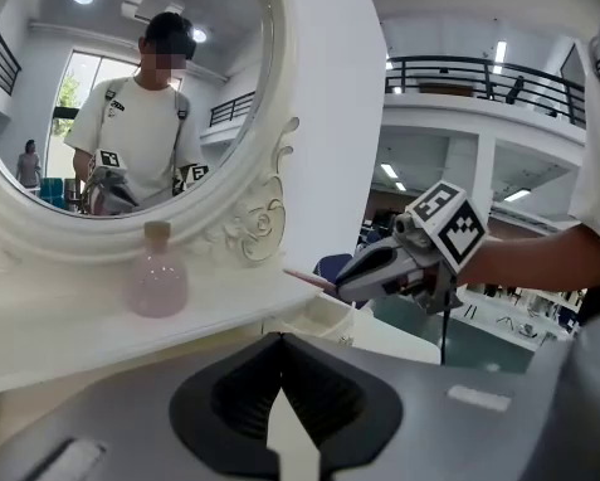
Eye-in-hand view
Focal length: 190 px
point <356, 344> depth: 355 mm
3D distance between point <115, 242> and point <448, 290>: 409 mm
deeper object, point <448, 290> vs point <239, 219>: point <239, 219>
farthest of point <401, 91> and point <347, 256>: point <401, 91>
